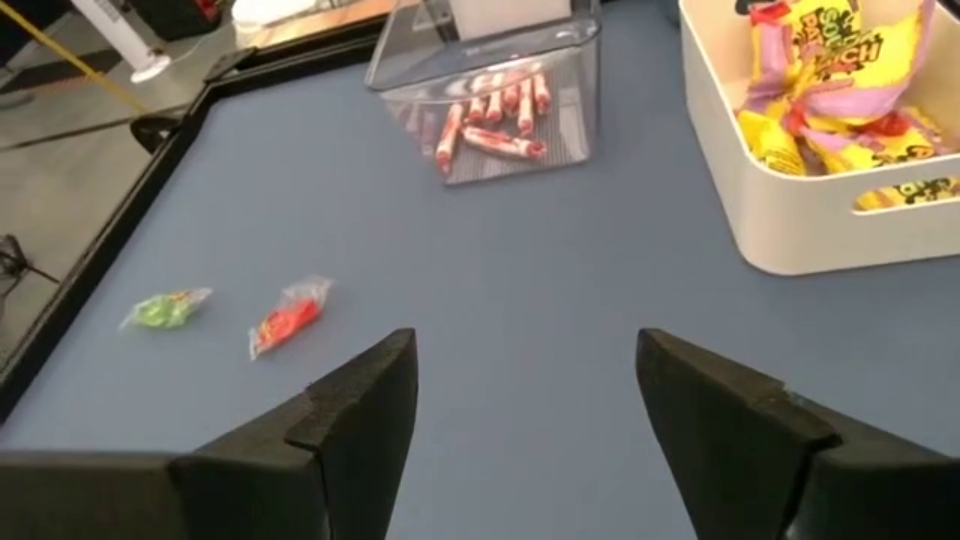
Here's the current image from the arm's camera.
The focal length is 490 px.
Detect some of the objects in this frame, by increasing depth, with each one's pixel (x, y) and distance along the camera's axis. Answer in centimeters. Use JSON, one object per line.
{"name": "white plastic bin", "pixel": [780, 224], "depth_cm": 23.1}
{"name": "yellow candy bag", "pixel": [921, 140], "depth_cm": 25.8}
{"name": "yellow candy bag", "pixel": [860, 81], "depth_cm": 26.4}
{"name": "yellow candy bag", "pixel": [765, 137], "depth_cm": 27.1}
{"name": "red white candy roll", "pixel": [512, 95], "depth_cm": 30.6}
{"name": "red white candy roll", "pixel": [542, 96], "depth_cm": 30.9}
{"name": "clear plastic bin", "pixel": [525, 99], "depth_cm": 31.0}
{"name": "yellow candy bag", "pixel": [782, 30], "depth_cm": 31.2}
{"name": "red white candy roll", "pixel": [476, 113], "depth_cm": 31.9}
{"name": "red white candy roll", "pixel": [494, 114], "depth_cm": 32.0}
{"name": "red white candy roll", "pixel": [525, 117], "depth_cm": 32.4}
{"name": "red white candy roll", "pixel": [446, 147], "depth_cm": 34.6}
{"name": "red white candy roll", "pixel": [500, 143], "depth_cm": 35.1}
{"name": "red wrapped candy", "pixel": [300, 305], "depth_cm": 35.1}
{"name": "green wrapped candy", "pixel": [161, 311], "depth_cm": 38.7}

